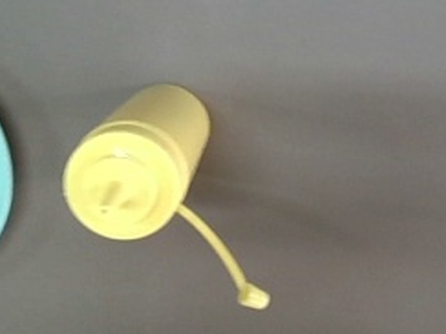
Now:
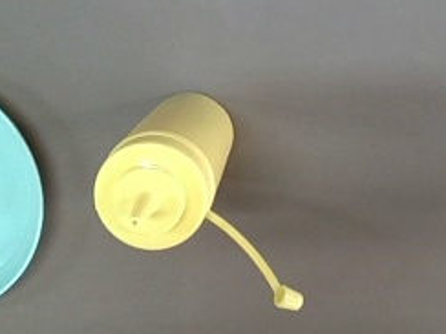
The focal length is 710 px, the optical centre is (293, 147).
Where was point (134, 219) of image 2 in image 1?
[103, 208]
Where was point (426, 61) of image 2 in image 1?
[407, 68]
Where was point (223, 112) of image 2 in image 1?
[201, 106]
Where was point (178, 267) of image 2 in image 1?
[144, 258]
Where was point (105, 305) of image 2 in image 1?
[67, 292]
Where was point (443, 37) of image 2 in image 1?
[424, 46]
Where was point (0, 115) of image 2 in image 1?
out of view
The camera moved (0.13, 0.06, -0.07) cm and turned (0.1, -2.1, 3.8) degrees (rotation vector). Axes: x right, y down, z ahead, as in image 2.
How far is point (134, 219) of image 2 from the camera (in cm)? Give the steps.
In image 1: (103, 208)
Lens distortion: small
Corrected for the turn = (103, 208) rotated by (-0.1, 2.1, -3.8) degrees = (135, 220)
Parallax in x = 135 − 134 = 1 px, too small to triangulate
Depth by eye ≈ 37.8 cm
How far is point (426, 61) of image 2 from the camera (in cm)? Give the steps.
In image 1: (407, 68)
Lens distortion: small
Corrected for the turn = (407, 68) rotated by (-0.1, 2.1, -3.8) degrees = (428, 60)
Parallax in x = 428 − 426 = 2 px, too small to triangulate
Depth by eye ≈ 52.4 cm
